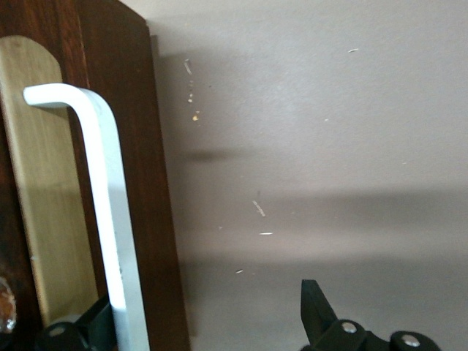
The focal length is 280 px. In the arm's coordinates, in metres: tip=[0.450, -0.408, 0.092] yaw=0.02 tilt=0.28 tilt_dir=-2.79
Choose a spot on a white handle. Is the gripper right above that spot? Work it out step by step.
White handle: pixel (106, 212)
Spot straight below the gripper: (254, 226)
Error right in the picture ≈ -0.033 m
Error up in the picture ≈ 0.056 m
Picture right, in the arm's axes = (cos(yaw), sin(yaw)) = (cos(0.02), sin(0.02)) = (1.000, 0.020)
Picture up, in the arm's axes = (-sin(yaw), cos(yaw)) = (-0.020, 1.000)
Move = error right · picture right + error up · picture up = -0.033 · (1.000, 0.020) + 0.056 · (-0.020, 1.000) = (-0.034, 0.055) m
Target = tip + move = (0.450, -0.408) + (-0.034, 0.055) = (0.416, -0.353) m
Length of the move = √((-0.034)² + 0.055²) = 0.065 m
Lined up (within 0.02 m)? 0.065 ≥ 0.02, so no
